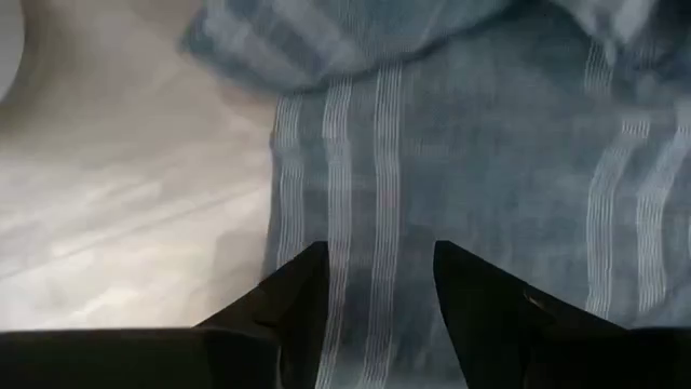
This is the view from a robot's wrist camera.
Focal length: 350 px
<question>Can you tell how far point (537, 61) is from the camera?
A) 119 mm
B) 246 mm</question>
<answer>A</answer>
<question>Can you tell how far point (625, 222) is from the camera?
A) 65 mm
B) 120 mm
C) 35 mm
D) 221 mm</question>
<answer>B</answer>
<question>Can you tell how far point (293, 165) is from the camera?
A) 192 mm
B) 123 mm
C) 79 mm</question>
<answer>B</answer>
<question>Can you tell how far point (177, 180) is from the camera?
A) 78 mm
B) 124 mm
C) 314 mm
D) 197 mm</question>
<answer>B</answer>
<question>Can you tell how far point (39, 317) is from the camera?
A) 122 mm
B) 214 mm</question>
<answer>A</answer>
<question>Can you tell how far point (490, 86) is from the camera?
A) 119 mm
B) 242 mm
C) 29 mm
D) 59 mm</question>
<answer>A</answer>
